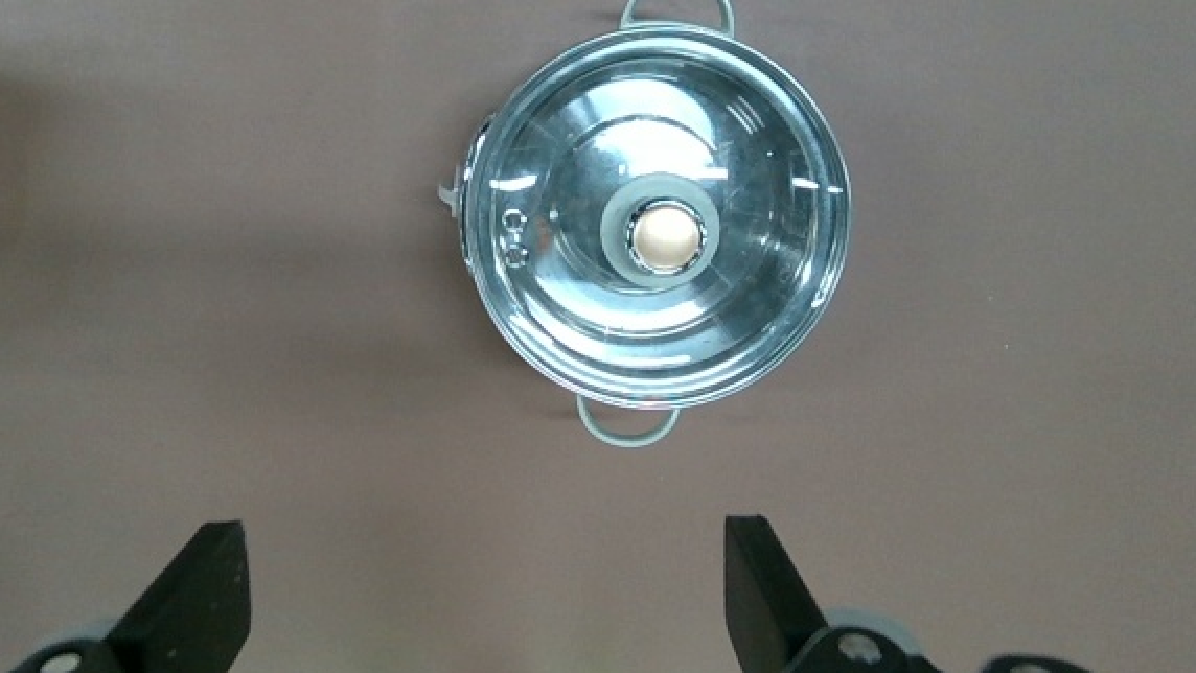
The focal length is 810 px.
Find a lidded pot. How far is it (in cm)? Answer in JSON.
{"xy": [655, 241], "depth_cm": 45.5}
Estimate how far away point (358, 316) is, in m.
0.655
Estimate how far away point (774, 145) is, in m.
0.535
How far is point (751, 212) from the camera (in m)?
0.570
